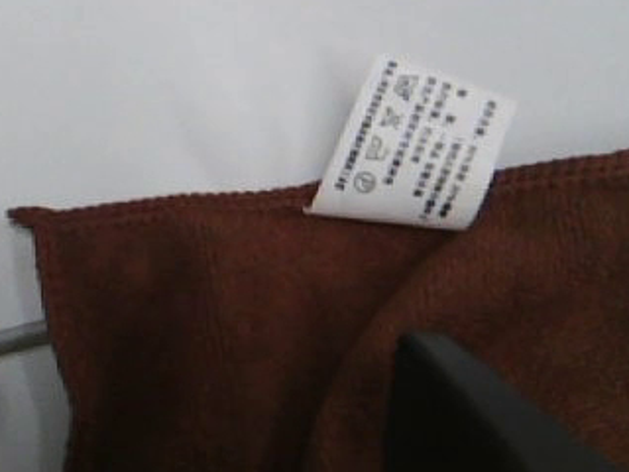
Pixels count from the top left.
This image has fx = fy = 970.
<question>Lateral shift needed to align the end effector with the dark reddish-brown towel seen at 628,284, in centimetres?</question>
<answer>9.1 to the right</answer>
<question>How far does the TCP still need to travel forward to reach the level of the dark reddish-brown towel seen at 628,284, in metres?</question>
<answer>0.068</answer>
